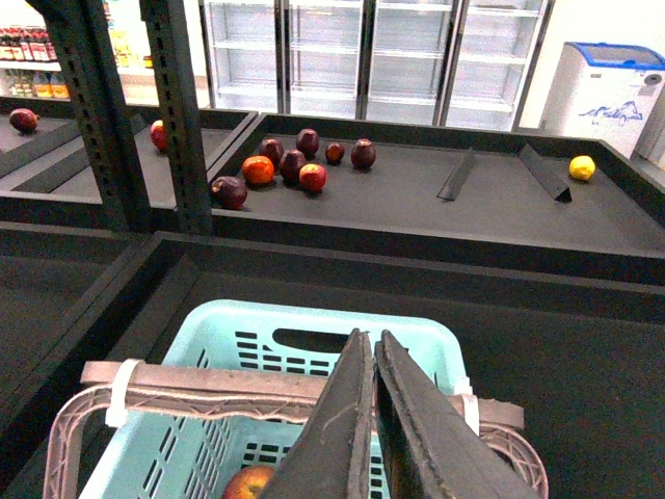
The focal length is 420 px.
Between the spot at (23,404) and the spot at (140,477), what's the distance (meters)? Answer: In the real scene, the spot at (23,404) and the spot at (140,477) are separated by 0.269 m, point to point.
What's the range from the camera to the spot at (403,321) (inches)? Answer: From where the picture was taken, the spot at (403,321) is about 17.2 in away.
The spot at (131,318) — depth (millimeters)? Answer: The camera is separated from the spot at (131,318) by 687 mm.
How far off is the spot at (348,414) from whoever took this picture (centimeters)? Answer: The spot at (348,414) is at a depth of 6.9 cm.
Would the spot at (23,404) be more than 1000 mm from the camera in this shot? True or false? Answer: false
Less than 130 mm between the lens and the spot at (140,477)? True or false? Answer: false
